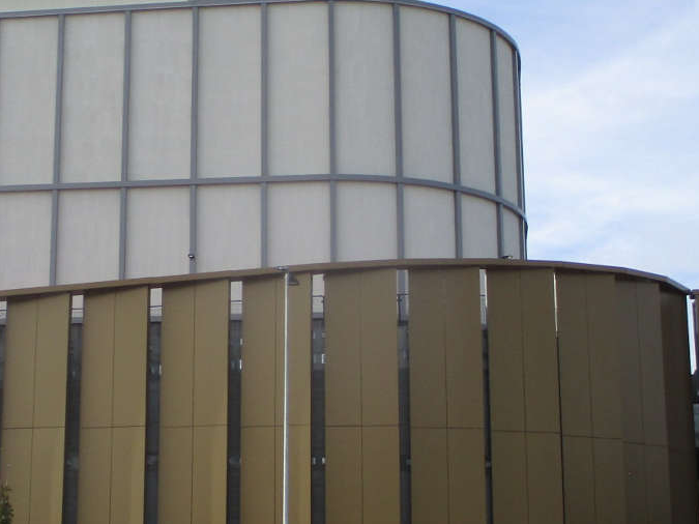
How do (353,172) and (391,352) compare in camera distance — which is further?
(353,172)

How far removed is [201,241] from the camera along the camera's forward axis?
58454 mm

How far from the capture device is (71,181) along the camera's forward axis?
5929cm

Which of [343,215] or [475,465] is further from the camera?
[343,215]

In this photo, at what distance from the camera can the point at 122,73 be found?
60385 millimetres

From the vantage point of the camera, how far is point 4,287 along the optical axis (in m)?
59.2

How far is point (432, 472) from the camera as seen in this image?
42722 millimetres

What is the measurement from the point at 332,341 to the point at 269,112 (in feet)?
60.8

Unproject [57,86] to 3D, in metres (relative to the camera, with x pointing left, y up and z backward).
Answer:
(12.65, 7.65, -60.49)

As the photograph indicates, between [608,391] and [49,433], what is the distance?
1746 cm

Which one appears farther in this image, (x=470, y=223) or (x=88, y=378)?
(x=470, y=223)

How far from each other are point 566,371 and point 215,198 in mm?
19831

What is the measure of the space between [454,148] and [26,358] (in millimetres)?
24207

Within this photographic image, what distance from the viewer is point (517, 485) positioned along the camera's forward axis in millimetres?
43001

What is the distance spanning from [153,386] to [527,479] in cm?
1180

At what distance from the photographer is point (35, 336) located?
45153mm

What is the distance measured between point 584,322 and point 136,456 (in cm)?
1450

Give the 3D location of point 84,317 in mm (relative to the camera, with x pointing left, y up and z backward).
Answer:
(8552, -1790, -45081)

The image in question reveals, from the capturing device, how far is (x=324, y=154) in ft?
194

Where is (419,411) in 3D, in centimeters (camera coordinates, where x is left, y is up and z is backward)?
(-209, -451, -4311)

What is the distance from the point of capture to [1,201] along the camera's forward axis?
59.4 meters
